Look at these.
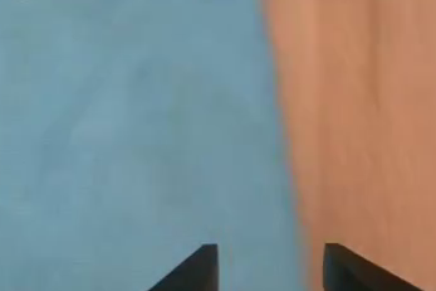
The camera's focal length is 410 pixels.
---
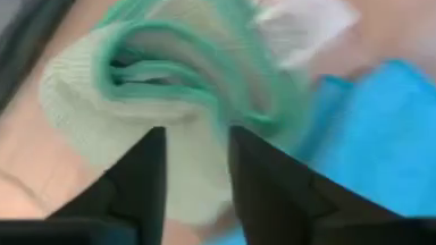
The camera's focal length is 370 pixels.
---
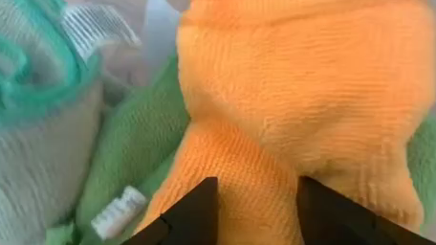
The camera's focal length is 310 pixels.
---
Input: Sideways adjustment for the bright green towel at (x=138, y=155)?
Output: left 0.048 m
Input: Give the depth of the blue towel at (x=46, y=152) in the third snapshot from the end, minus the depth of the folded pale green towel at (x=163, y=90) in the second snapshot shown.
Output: 0.057 m
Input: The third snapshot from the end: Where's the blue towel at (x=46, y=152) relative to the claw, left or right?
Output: left
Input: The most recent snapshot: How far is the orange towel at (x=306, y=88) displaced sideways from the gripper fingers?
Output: right 0.012 m
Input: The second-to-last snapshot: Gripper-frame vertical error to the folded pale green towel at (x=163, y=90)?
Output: up 0.010 m
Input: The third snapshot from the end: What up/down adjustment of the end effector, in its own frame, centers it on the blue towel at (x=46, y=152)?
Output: up 0.010 m
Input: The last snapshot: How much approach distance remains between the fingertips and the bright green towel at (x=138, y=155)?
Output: about 0.018 m
